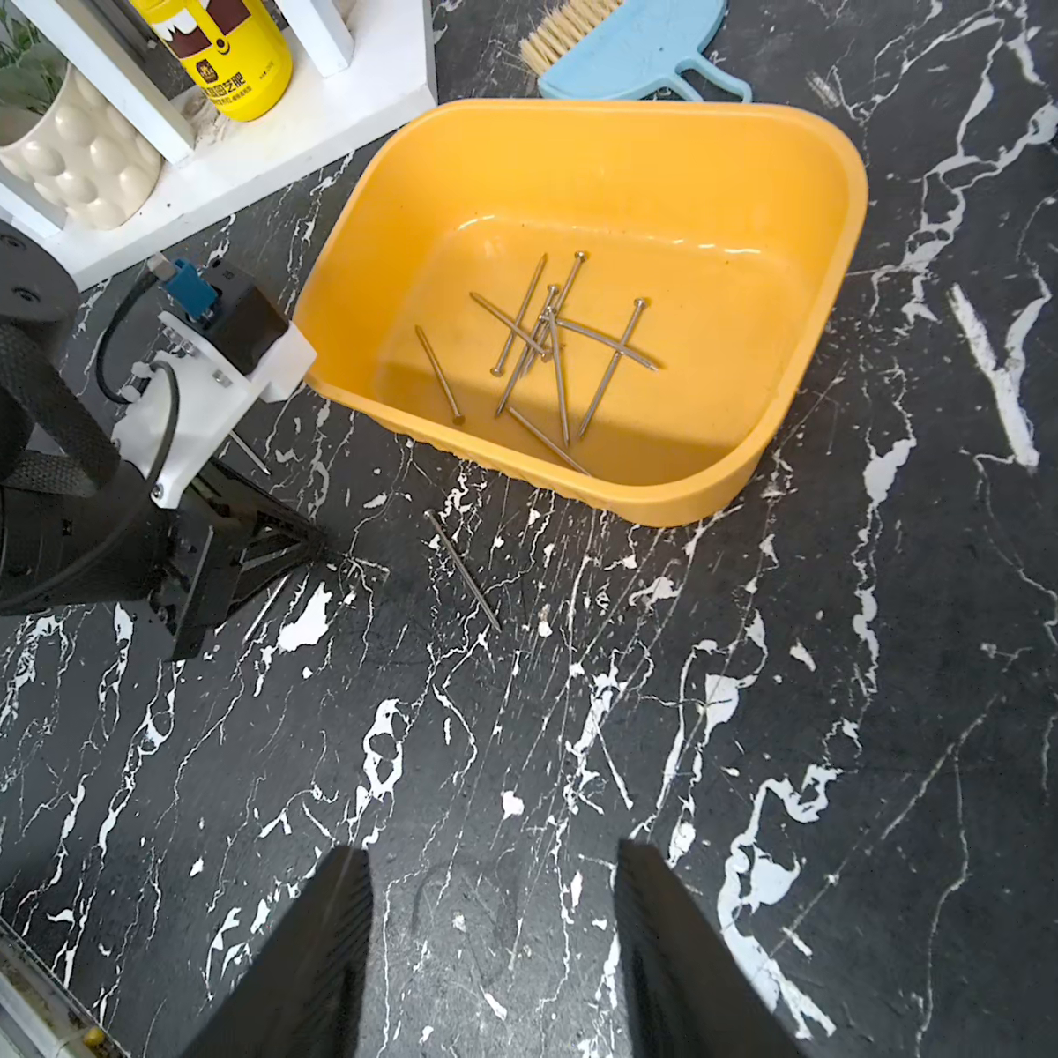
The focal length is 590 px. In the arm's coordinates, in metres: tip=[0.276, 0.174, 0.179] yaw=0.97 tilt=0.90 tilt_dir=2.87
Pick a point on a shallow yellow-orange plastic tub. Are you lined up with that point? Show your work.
Shallow yellow-orange plastic tub: at (709, 200)
Where the gripper would land if lowered straight down: (653, 820)
Gap right in the image ≈ 0.054 m
Gap up in the image ≈ 0.253 m
Image right, in the arm's axes = (cos(yaw), sin(yaw)) = (cos(0.97), sin(0.97)) = (0.565, 0.825)
Image up, in the arm's axes = (-sin(yaw), cos(yaw)) = (-0.825, 0.565)
Move = gap right × image right + gap up × image up = 0.054 × (0.565, 0.825) + 0.253 × (-0.825, 0.565) = (-0.178, 0.187) m
Goal = tip + move = (0.276, 0.174) + (-0.178, 0.187) = (0.098, 0.361) m
Distance to move = √((-0.178)² + 0.187²) = 0.258 m
Lined up (within 0.02 m)? 0.258 ≥ 0.02, so no
